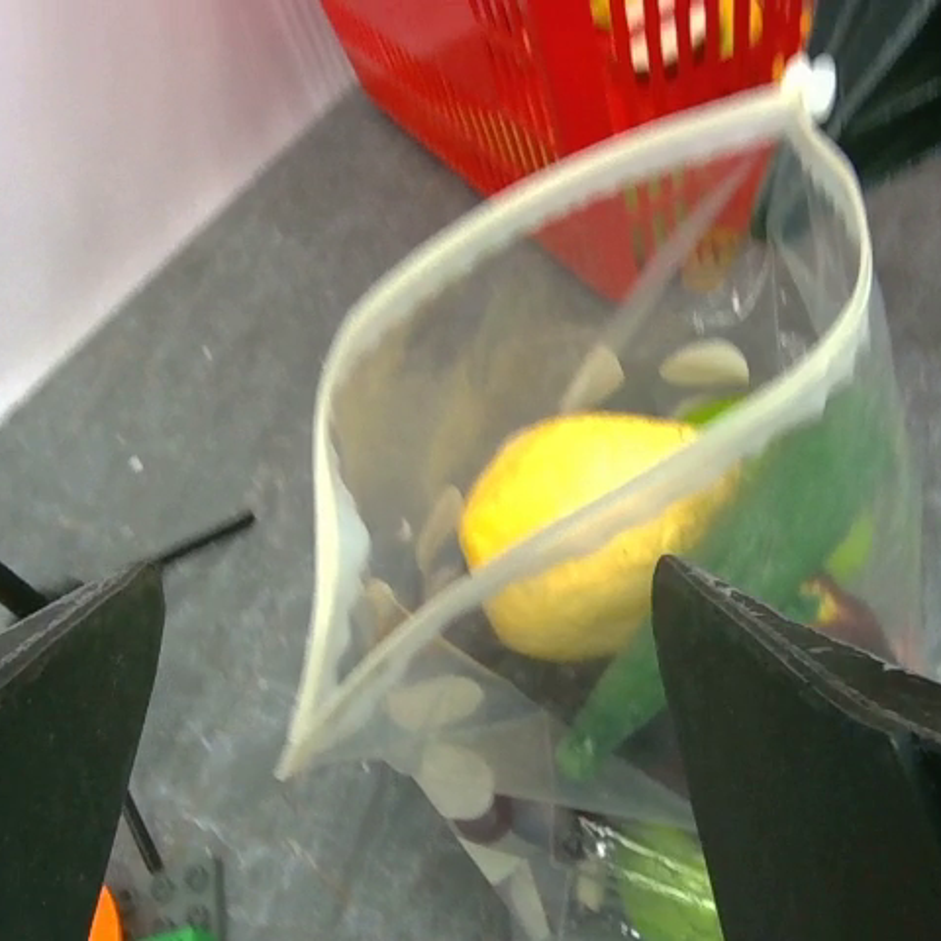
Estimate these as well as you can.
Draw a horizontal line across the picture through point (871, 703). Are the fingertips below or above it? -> In the picture, the fingertips are above point (871, 703).
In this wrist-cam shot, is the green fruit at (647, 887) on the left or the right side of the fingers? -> For the green fruit at (647, 887), it's right.
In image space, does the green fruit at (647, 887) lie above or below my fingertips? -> In the 2D image, the green fruit at (647, 887) is below the fingertips.
